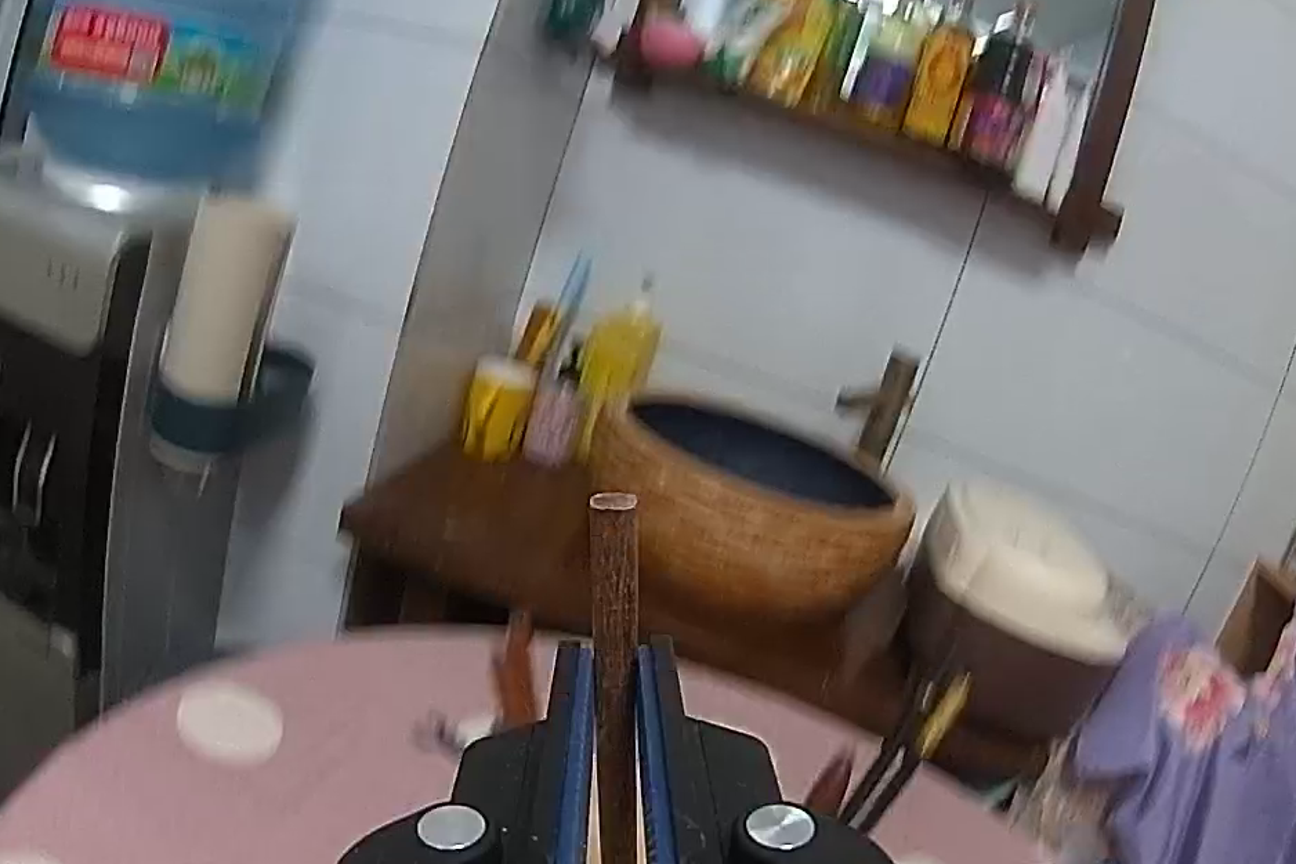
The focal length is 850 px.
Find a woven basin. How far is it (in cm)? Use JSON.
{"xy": [763, 521], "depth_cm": 80.5}
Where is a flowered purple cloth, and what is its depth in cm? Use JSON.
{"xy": [1253, 802], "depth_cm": 71.3}
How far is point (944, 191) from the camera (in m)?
1.096
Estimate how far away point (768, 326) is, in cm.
118.7
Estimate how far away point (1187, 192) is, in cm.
101.5
